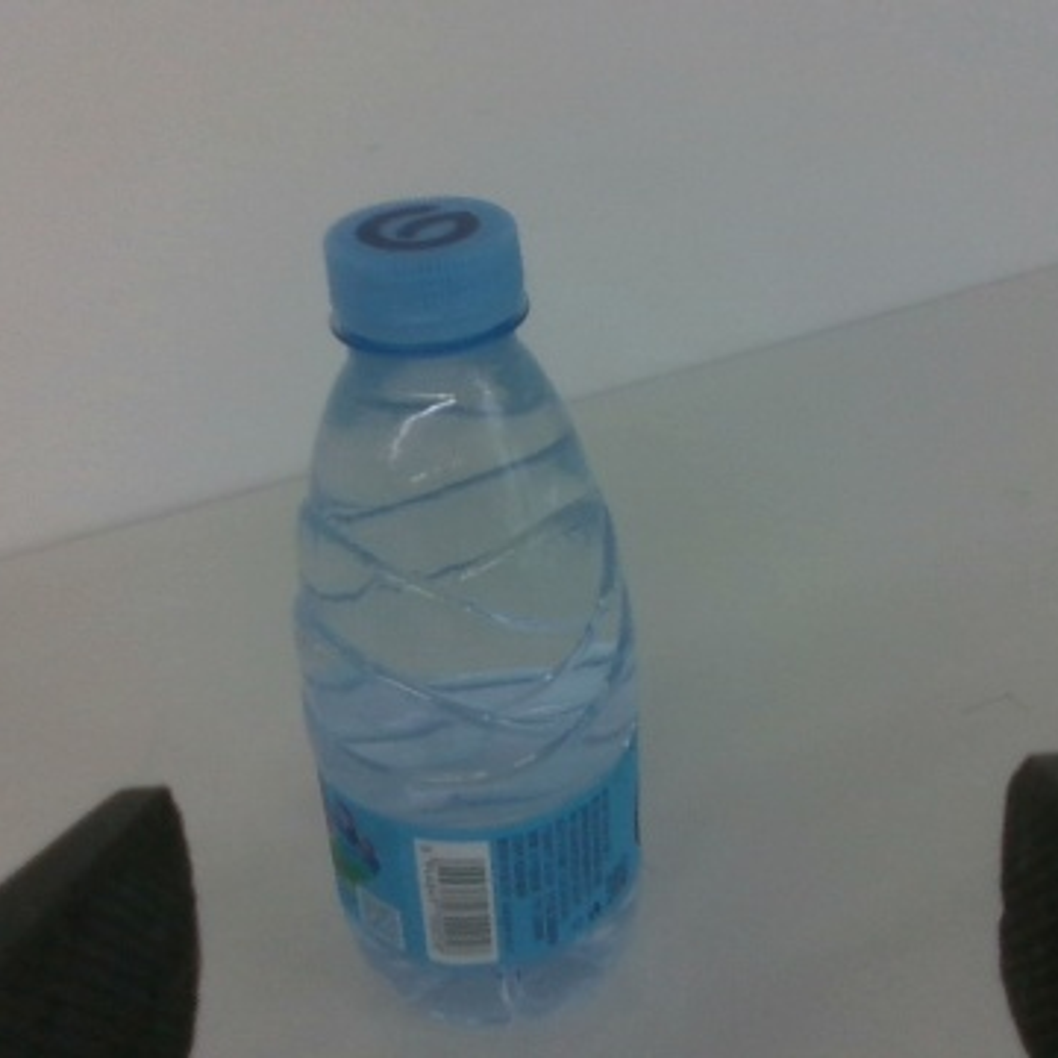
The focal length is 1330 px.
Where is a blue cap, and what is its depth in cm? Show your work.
Pixel: (421, 251)
Endpoints: (331, 286), (521, 265)
Size in the image = √((521 - 331)² + (286 - 265)²) = 191 px
Physical size ≈ 3.3 cm
Depth = focal length × physical size / size in the image = 1330 × 3.3 / 191 = 23.0 cm
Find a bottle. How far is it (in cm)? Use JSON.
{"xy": [459, 606], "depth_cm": 22.7}
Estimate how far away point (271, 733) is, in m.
0.383
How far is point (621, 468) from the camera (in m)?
0.512
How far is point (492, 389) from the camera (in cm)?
22.8
